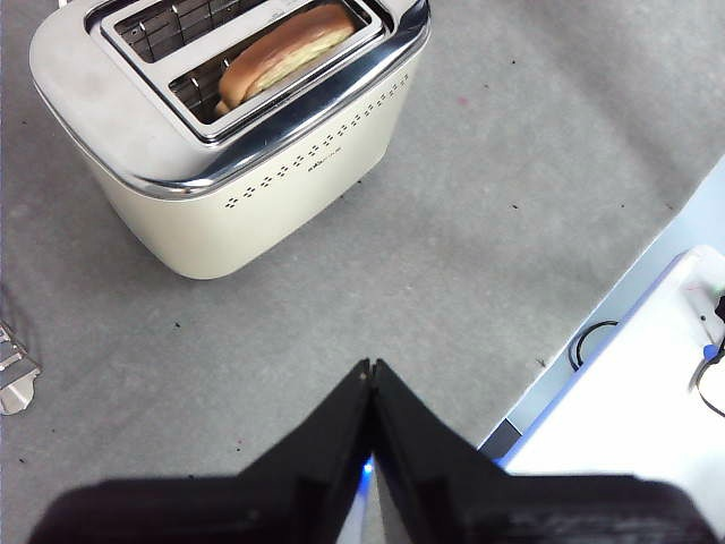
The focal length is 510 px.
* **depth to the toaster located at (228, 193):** 308 millimetres
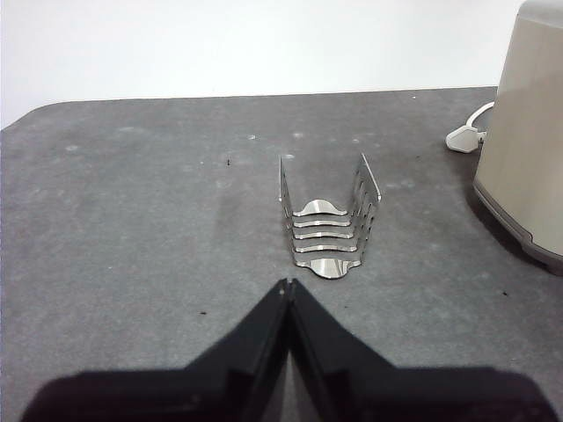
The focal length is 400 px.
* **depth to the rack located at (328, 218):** 378 millimetres
